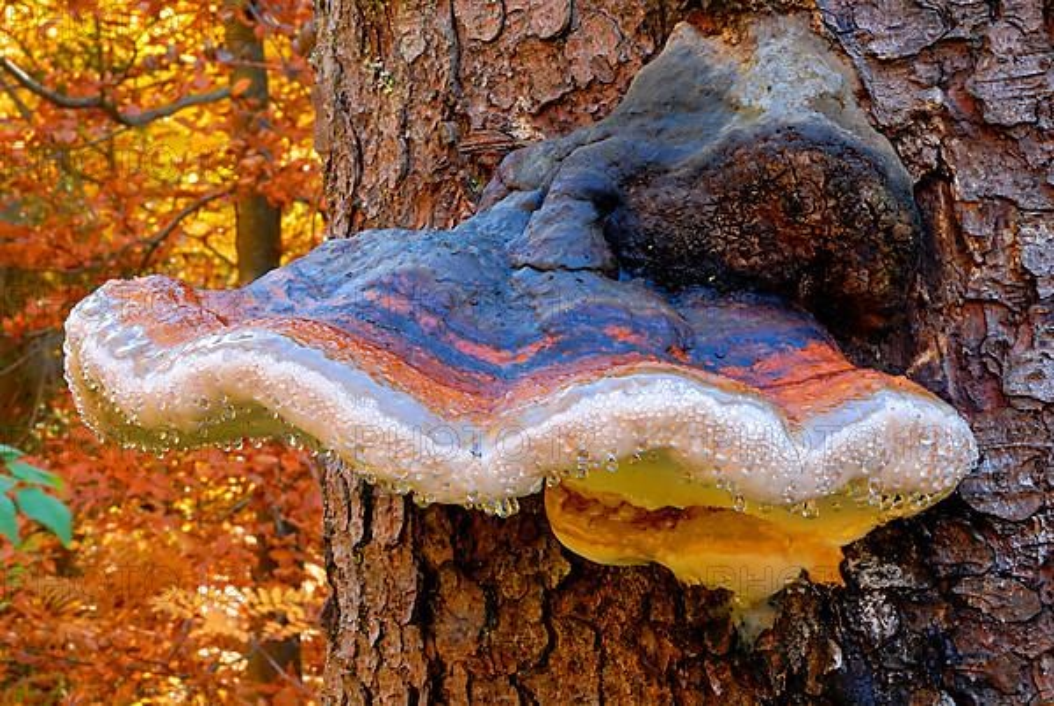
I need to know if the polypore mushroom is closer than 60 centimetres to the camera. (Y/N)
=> Y
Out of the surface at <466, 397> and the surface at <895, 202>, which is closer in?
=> surface at <466, 397>
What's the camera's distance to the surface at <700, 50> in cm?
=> 37.0
